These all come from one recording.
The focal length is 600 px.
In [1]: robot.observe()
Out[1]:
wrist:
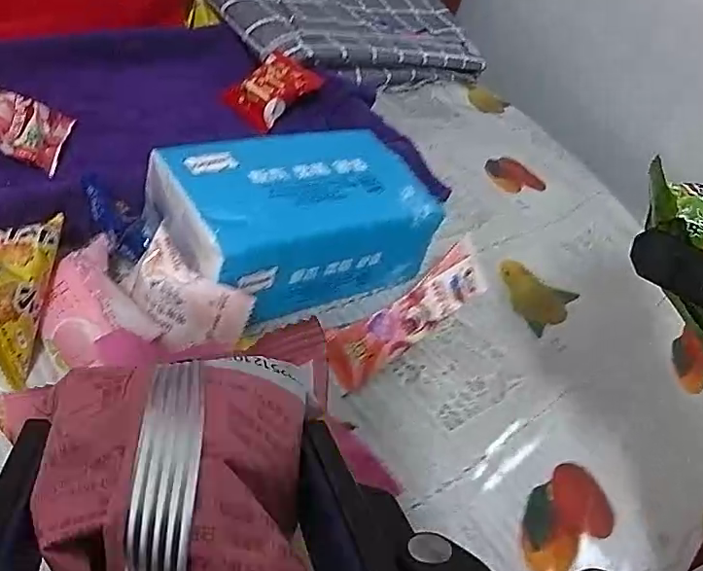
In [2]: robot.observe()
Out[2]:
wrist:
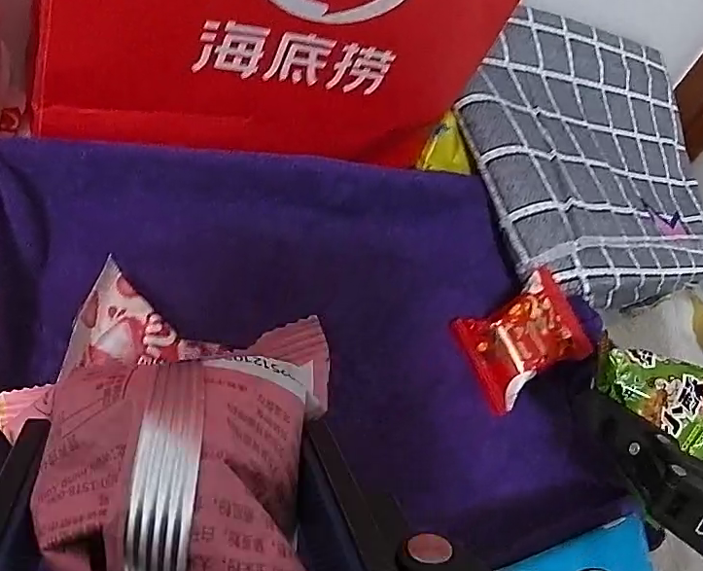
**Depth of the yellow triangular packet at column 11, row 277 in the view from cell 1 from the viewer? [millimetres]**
223 mm

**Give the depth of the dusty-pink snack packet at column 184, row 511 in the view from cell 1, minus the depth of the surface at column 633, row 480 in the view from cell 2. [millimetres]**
-149 mm

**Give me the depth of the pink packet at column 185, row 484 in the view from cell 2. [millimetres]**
77 mm

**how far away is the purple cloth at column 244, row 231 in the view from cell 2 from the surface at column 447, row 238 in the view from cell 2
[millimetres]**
128 mm

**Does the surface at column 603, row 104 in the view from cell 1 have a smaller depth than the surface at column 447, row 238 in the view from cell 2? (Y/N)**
N

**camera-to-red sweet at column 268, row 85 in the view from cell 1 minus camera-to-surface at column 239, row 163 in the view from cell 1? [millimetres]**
145 mm

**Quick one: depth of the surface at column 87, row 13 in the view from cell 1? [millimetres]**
425 mm

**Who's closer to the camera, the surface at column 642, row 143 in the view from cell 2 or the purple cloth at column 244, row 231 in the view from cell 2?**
the purple cloth at column 244, row 231 in the view from cell 2

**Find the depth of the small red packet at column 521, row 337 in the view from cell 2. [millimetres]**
311 mm

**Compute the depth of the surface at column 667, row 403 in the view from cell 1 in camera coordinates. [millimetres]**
403 mm

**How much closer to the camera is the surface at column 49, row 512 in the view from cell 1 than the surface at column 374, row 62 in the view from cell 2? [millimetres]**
201 mm

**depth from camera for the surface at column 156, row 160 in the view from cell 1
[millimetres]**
298 mm

